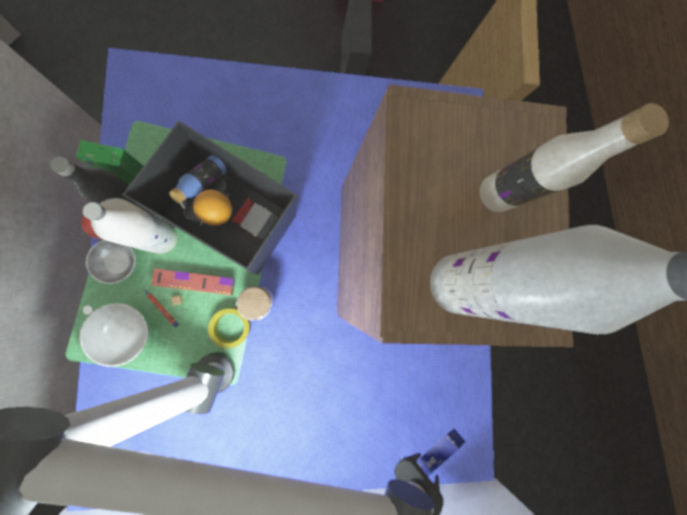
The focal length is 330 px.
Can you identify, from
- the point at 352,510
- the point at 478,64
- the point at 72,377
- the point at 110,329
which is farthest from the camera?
the point at 478,64

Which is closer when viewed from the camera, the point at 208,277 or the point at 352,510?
the point at 352,510

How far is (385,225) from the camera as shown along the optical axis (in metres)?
0.492

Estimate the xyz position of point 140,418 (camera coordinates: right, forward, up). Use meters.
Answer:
(-0.311, 0.513, -0.247)

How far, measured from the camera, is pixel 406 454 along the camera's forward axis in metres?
0.950

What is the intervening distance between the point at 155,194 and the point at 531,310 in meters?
0.824

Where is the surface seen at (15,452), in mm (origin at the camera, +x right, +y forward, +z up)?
(-324, 331, -193)

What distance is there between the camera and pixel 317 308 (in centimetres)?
95.2

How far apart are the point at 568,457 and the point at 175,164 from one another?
8.275 feet

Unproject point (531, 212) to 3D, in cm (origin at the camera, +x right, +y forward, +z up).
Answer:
(29.8, 52.9, 7.0)

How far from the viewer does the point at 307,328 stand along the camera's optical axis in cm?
94.3

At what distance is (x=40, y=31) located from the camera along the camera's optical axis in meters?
1.770

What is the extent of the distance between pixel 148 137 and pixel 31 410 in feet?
2.501

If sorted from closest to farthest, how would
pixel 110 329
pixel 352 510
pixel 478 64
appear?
pixel 352 510 < pixel 110 329 < pixel 478 64

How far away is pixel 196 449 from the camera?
872 millimetres

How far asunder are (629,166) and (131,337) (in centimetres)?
268.3

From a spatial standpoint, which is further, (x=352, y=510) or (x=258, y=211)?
(x=258, y=211)

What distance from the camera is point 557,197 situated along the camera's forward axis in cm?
53.9

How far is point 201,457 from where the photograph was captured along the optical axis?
2.860 feet

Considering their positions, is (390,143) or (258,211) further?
(258,211)

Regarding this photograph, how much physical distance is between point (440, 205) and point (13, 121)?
1.243 metres

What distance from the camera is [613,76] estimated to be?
6.756ft

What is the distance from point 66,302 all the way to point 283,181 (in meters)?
0.957
